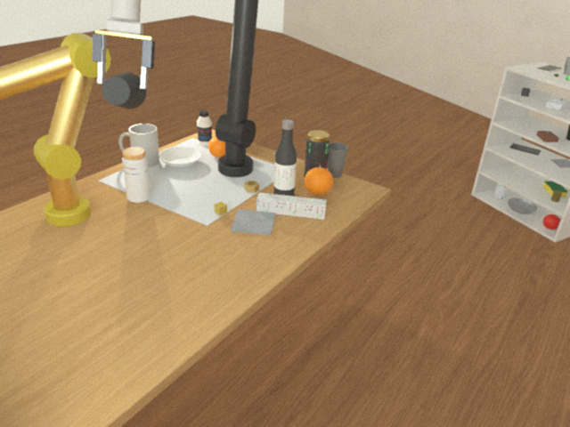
As far as I can tell, the jar at (x=316, y=150) is 1.52 m from the camera.
Between the box at (x=291, y=205) and the cup at (x=124, y=91), the one that lies farther from the camera is the box.
The z-distance from the camera to pixel (x=152, y=145) is 1.58 m.
